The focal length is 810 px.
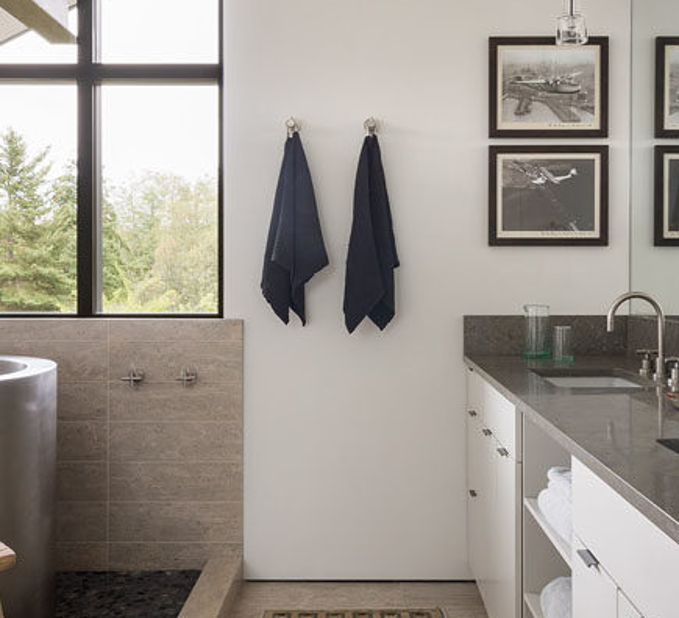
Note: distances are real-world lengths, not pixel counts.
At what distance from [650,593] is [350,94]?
230 centimetres

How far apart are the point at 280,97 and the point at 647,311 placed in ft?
5.28

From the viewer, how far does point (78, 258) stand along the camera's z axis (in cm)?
311

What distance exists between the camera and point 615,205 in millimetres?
3100

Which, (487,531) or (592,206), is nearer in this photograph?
(487,531)

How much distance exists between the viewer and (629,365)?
2.85 m

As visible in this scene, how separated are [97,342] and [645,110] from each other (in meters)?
2.19

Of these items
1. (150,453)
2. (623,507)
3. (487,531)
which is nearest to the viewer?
(623,507)

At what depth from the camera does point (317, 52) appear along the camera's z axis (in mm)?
3052

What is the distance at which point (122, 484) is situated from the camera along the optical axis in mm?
3047

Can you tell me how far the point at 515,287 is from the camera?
10.2 feet

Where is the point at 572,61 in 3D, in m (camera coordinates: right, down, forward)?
(0.88, -0.94, 3.08)

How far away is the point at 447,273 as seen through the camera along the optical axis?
10.2 ft

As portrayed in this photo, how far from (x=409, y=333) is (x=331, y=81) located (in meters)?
1.00

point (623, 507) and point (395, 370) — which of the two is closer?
point (623, 507)

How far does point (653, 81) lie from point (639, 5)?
341 mm

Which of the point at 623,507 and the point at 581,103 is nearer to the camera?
the point at 623,507

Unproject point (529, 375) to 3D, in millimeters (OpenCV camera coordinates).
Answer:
(594, 207, 2546)

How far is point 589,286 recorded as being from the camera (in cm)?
312

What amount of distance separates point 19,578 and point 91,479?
82 cm

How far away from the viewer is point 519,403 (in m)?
2.06

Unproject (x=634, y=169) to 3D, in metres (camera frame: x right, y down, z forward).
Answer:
(1.10, -0.52, 3.05)

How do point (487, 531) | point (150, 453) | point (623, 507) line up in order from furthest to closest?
point (150, 453), point (487, 531), point (623, 507)
